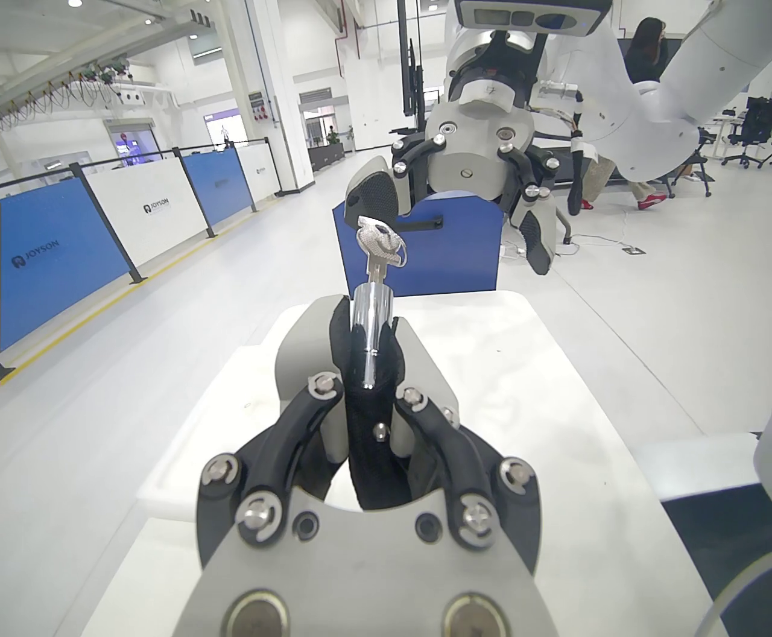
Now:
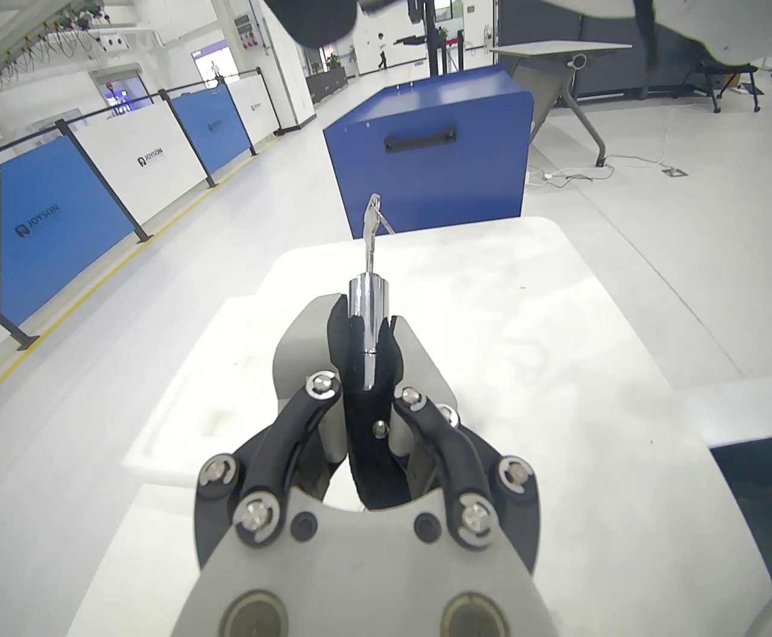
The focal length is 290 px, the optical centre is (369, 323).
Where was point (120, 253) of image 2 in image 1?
[112, 292]
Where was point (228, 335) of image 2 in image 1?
[237, 381]
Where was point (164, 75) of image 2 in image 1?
[175, 131]
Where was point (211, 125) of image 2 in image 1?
[218, 182]
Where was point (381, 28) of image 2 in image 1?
[377, 115]
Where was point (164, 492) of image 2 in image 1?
[171, 526]
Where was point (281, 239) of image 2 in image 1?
[275, 291]
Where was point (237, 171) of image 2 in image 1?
[236, 225]
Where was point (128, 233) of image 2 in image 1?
[123, 274]
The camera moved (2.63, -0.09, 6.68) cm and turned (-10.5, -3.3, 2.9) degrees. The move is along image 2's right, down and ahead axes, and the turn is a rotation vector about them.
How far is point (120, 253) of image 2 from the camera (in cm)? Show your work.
Match in image 1: (112, 292)
Lens distortion: too large to triangulate
Depth ≈ 279.0 cm
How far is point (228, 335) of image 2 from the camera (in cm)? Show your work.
Match in image 1: (237, 381)
Lens distortion: small
Corrected for the turn = (237, 381) rotated by (10.5, 3.3, -2.9) degrees = (261, 332)
Disparity in x = 261 - 228 = 33 px
Pixels from centre = 261 - 369 = -108 px
Depth = (focal length × move right - pixels from centre × move ahead) / disparity = (290 × 2.63 - (-108) × 6.68) / 33 = (762.7 - (-721.44)) / 33 = 1484.14 / 33 = 45.0 cm
